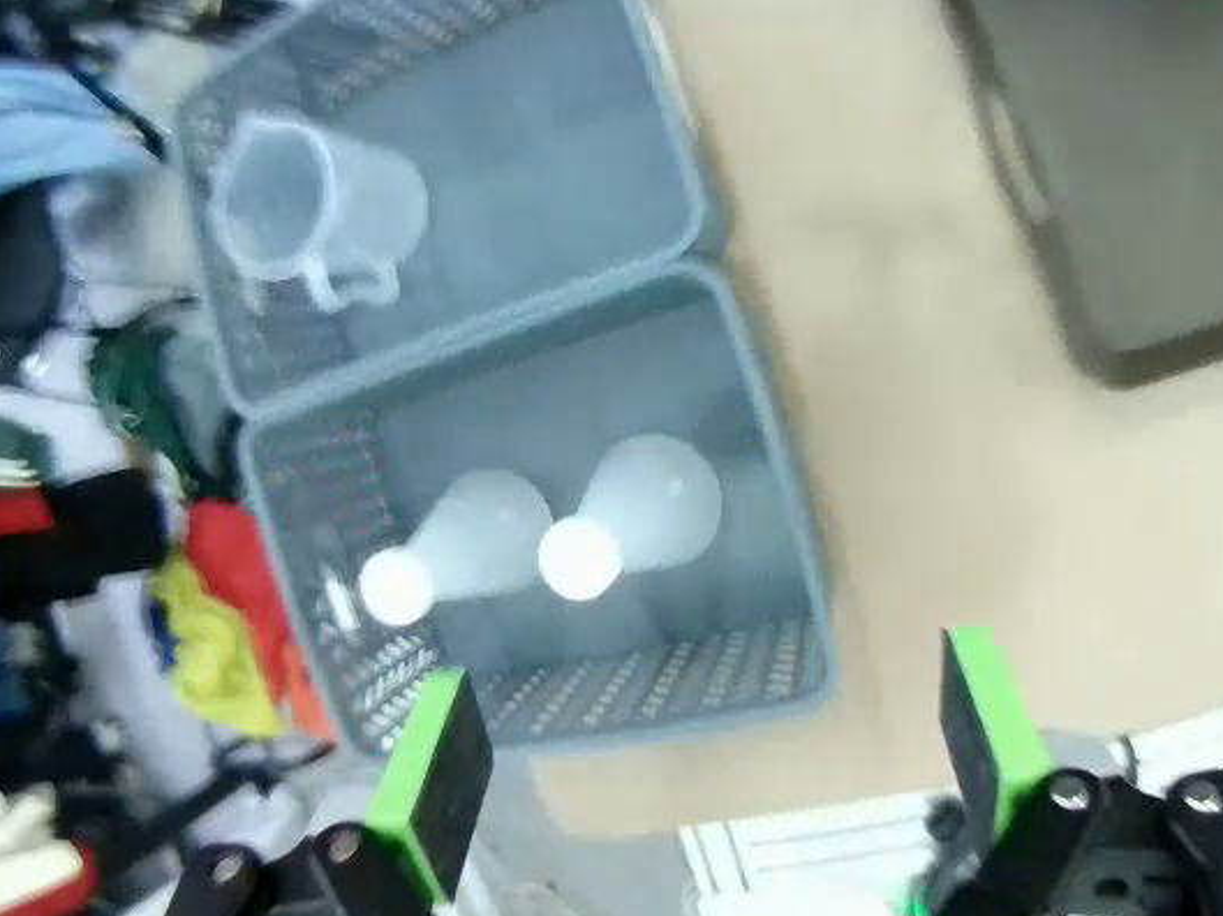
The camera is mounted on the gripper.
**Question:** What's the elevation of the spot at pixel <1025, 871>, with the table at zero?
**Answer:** 417 millimetres

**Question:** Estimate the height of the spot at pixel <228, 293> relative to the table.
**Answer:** 117 millimetres

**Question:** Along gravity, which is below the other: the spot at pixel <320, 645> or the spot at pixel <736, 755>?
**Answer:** The spot at pixel <736, 755>

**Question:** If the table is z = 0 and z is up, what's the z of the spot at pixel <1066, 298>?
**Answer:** 16 millimetres

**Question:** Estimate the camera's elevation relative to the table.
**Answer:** 500 millimetres

